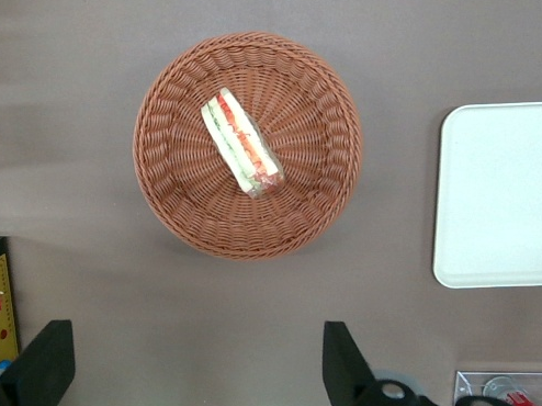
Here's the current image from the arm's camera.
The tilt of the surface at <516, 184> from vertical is 90 deg.
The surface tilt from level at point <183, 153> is 4 deg.
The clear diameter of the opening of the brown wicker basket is 10.6 inches.
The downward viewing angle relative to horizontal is 76 deg.
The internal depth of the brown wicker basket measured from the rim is 1.8 inches.
